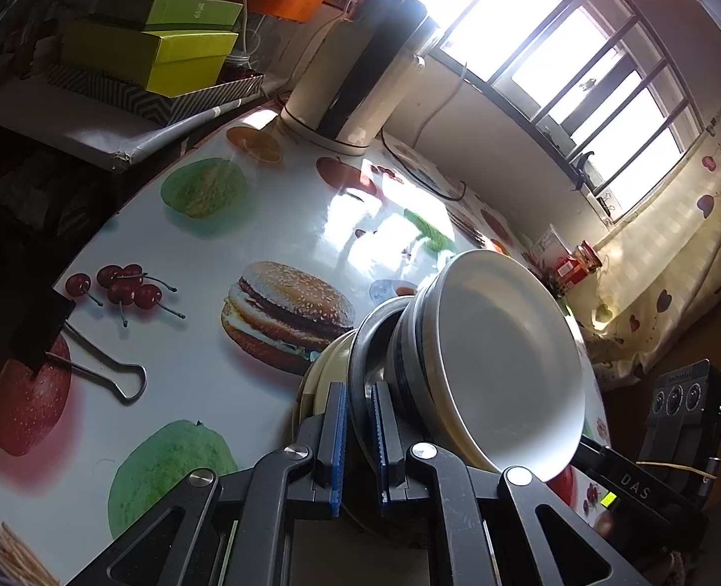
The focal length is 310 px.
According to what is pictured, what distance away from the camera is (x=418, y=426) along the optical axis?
9.4 centimetres

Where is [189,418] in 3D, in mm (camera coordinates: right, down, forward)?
(-88, 63, 131)

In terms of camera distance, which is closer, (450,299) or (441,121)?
(450,299)

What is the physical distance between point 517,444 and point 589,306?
2.392 ft

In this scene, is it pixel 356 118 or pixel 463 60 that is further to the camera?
pixel 463 60

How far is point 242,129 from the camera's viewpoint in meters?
0.307

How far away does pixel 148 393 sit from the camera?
0.126 m

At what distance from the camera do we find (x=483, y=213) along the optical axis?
23.39 inches

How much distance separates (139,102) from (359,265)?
31.5cm

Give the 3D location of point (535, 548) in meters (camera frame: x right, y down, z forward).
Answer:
(0.036, 0.050, 0.038)

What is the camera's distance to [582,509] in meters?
0.238

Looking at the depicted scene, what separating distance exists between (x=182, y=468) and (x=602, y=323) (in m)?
0.868

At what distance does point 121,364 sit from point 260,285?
108 millimetres

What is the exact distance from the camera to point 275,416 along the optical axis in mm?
157

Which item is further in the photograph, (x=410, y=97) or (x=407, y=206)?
(x=410, y=97)

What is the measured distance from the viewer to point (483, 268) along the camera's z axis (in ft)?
0.479

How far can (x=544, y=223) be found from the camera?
704 millimetres
